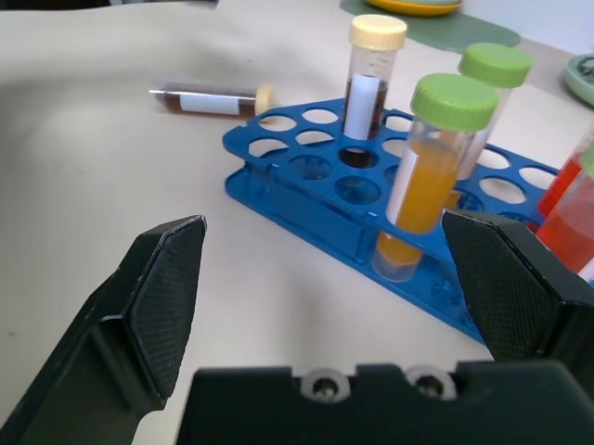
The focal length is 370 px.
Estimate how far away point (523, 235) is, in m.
0.074
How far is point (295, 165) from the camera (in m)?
0.234
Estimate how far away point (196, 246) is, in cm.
9.5
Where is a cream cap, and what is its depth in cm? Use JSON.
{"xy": [374, 31], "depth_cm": 21.0}
